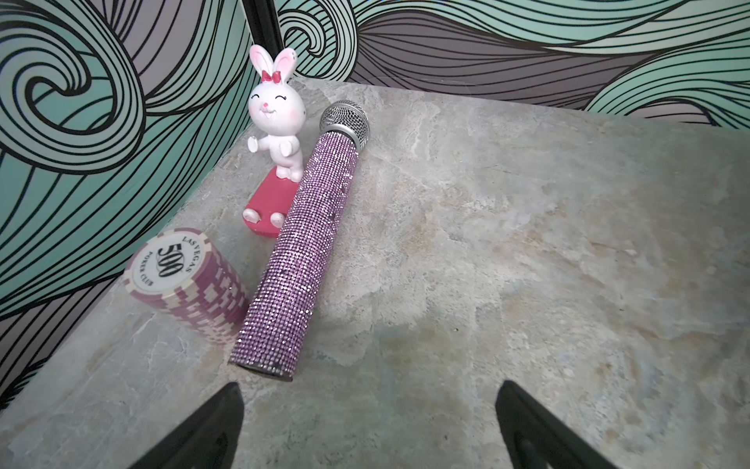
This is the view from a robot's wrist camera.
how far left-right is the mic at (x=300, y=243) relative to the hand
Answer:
My estimate is 1.9 inches to the left.
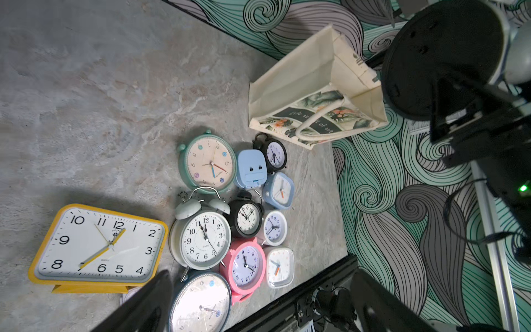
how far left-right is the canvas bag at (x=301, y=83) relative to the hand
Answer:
My estimate is 3.4 inches to the right.
